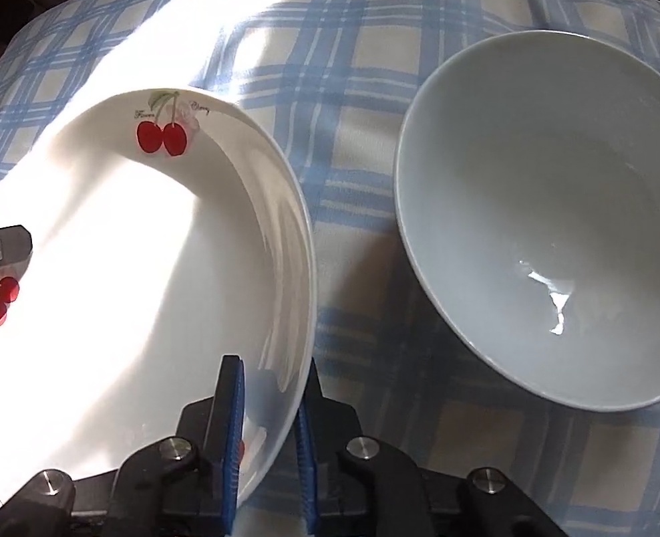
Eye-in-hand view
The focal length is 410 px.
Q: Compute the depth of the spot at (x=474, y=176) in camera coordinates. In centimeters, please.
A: 12 centimeters
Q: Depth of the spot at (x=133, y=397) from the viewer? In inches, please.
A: 6 inches
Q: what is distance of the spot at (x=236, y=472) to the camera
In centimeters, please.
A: 8 centimeters
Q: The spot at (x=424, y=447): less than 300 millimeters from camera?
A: yes
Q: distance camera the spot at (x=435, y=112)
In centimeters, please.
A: 11 centimeters
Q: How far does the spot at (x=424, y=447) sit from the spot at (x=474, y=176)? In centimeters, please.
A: 9 centimeters
